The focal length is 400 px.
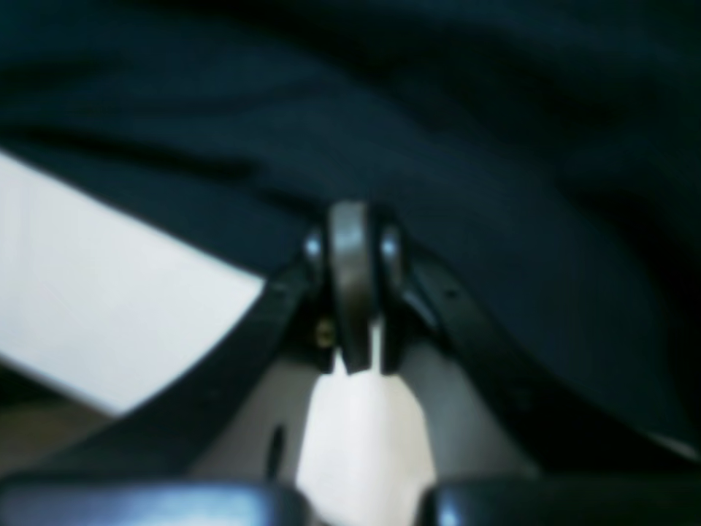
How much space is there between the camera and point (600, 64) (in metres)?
0.136

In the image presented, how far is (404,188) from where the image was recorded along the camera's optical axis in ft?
0.479

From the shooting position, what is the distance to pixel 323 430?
0.135 m

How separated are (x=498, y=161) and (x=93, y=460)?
143 mm

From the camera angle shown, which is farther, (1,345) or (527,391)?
(1,345)

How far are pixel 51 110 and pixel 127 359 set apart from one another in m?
0.100

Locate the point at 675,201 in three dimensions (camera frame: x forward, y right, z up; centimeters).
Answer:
(13.1, 11.1, 2.1)

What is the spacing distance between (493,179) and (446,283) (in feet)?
0.259

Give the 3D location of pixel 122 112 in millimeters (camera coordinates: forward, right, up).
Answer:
(155, -86, 57)

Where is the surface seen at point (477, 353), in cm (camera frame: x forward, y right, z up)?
(6.5, 2.1, -1.5)

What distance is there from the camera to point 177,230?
0.148m

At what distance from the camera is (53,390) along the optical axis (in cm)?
15.0

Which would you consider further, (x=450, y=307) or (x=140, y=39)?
(x=140, y=39)

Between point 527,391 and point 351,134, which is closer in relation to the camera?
point 527,391

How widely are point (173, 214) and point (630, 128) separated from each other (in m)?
0.167

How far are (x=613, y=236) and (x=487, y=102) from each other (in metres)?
0.065

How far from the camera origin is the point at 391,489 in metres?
0.130

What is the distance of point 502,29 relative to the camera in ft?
0.454

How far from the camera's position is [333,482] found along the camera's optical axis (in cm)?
13.2

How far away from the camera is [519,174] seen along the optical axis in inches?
5.66

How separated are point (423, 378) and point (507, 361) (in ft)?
0.075
